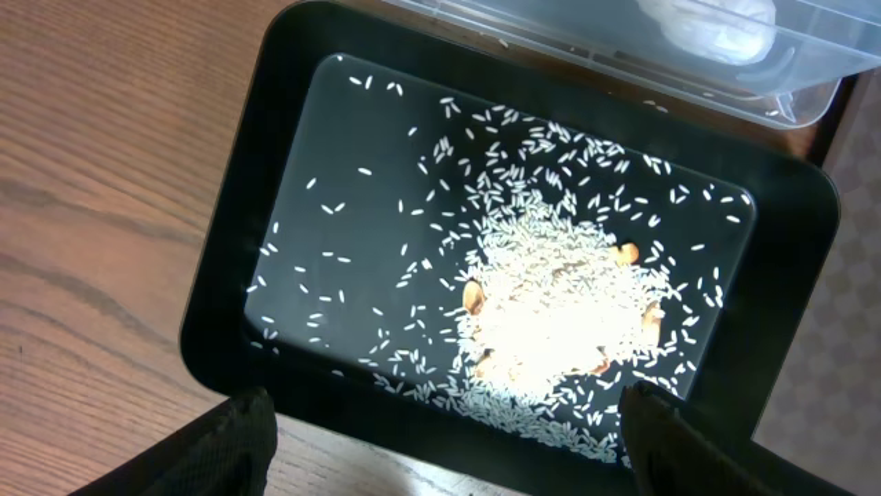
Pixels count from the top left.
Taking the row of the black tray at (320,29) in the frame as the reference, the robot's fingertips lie below it.
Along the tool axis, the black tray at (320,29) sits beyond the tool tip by 17 cm.
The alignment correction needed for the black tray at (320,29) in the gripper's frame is 6 cm left and 7 cm up.
